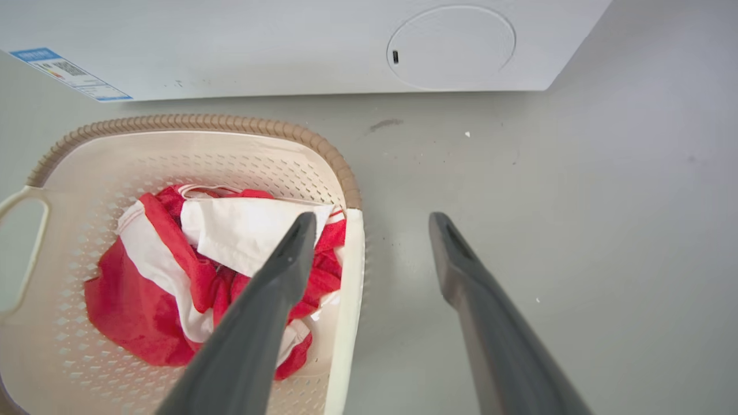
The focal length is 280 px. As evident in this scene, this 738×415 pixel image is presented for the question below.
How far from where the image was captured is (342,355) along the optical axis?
171 mm
